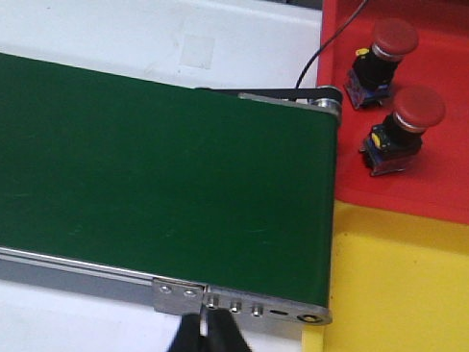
Turning the camera which way, left or right, would fail to move the red button at x=394, y=36 toward the centre of the frame?
=> Left
Does a leftward nudge carry the red button at x=394, y=36 toward the centre or away from the centre of the image?
=> Toward the centre
